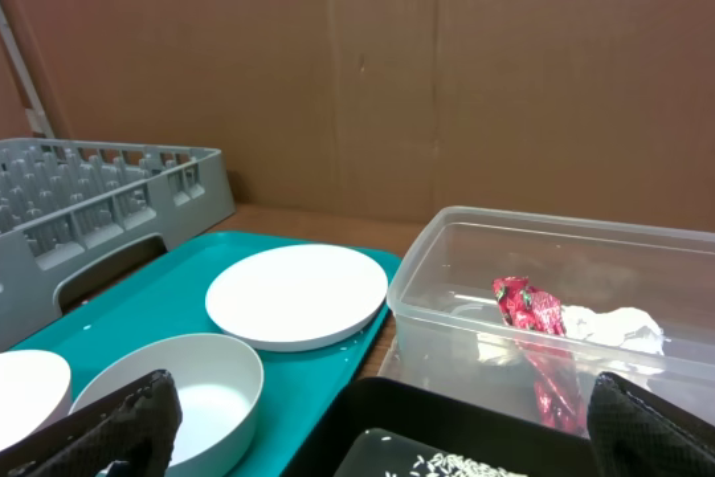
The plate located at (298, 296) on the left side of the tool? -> Yep
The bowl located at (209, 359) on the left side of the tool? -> Yep
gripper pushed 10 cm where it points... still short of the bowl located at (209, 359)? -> Yep
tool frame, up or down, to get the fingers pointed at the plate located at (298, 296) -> Down
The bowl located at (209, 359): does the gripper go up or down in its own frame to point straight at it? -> Down
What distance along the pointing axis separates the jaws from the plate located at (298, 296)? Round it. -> About 13 in
